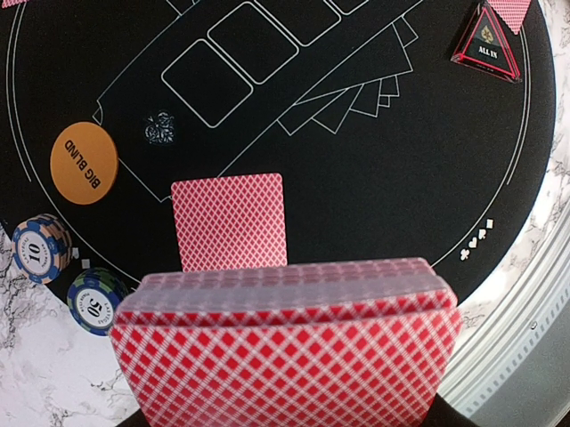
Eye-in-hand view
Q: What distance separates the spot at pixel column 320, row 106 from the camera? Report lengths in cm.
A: 16 cm.
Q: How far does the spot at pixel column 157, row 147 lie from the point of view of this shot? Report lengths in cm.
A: 15 cm.
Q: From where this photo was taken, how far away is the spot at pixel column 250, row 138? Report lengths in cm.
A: 16 cm.
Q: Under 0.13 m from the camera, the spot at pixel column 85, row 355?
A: Nope.
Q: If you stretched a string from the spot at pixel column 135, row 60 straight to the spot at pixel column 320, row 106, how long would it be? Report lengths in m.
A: 0.11 m.
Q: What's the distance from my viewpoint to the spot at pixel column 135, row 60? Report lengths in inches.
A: 6 in.
